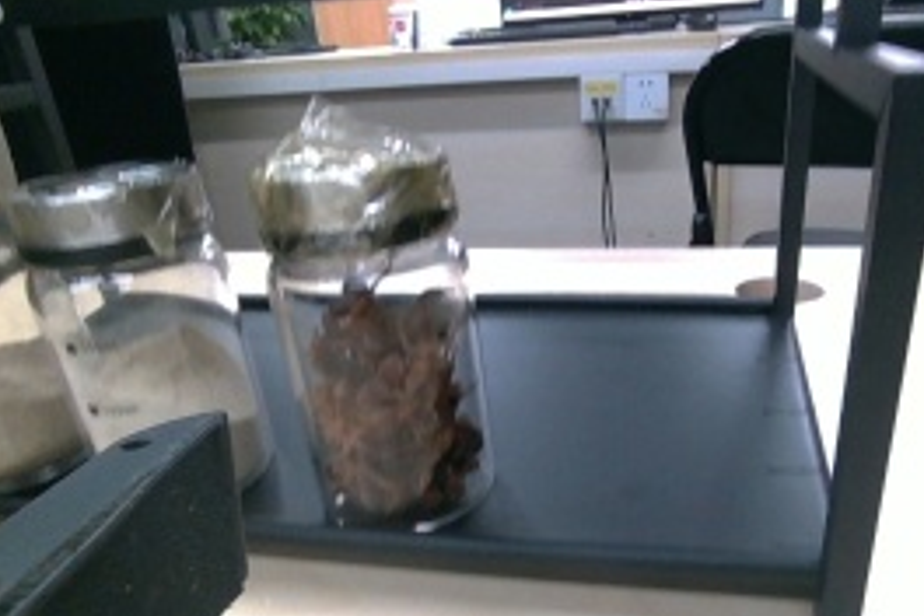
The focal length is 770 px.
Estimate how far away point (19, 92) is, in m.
0.465
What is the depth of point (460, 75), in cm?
166.4
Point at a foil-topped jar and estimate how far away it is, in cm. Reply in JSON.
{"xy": [351, 183], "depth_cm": 22.6}
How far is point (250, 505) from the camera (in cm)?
30.3
